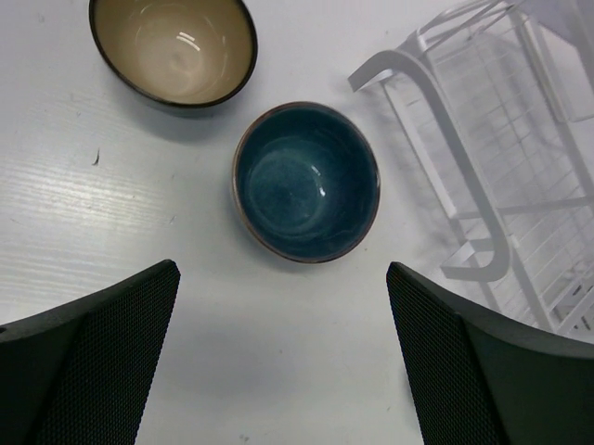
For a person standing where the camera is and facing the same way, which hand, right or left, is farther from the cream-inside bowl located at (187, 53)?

right

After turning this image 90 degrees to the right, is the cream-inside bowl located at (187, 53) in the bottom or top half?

top

